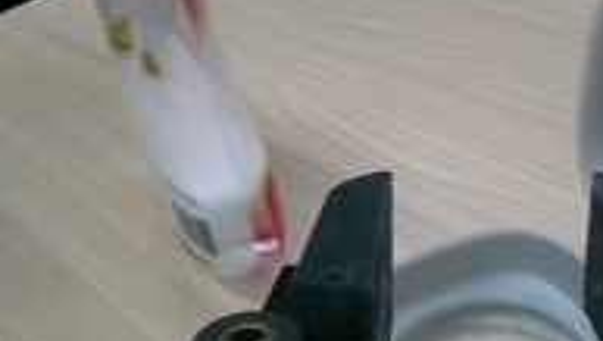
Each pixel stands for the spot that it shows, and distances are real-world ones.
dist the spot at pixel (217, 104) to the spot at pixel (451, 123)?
7 in
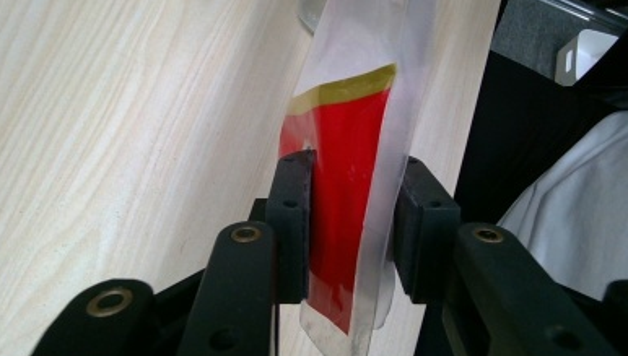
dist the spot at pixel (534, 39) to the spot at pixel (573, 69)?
6 in
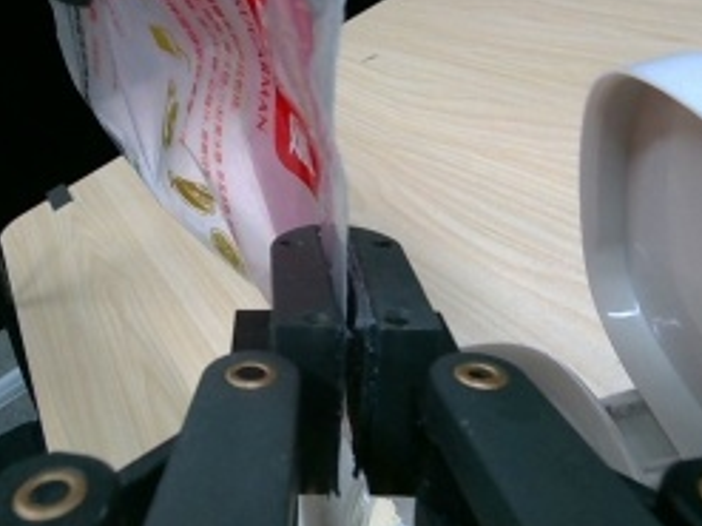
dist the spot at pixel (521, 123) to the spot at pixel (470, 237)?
4 in
